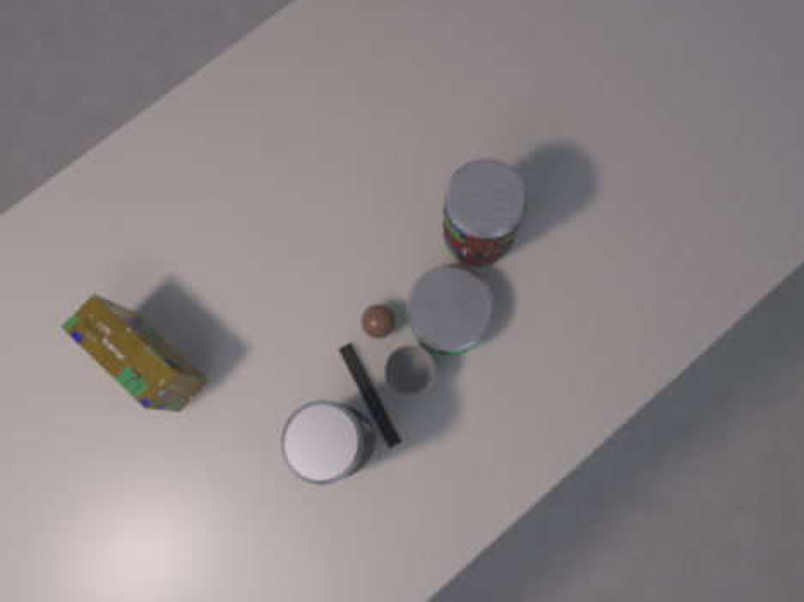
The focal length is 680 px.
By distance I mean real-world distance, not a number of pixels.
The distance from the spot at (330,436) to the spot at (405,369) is 145 millimetres.
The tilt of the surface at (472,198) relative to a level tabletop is 0 degrees.
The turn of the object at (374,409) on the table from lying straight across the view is 62 degrees.
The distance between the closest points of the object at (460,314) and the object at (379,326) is 12 millimetres.
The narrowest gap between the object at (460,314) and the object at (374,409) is 58 millimetres.
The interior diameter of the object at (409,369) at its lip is 45 millimetres.
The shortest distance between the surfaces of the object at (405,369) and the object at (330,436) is 36 millimetres.
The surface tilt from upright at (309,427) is 90 degrees.
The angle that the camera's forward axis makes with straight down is 11 degrees.
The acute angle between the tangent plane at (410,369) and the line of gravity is 89 degrees.
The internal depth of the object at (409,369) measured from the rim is 37 millimetres.
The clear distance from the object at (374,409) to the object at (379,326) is 19 millimetres.
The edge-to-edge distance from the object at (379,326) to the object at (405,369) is 21 millimetres.
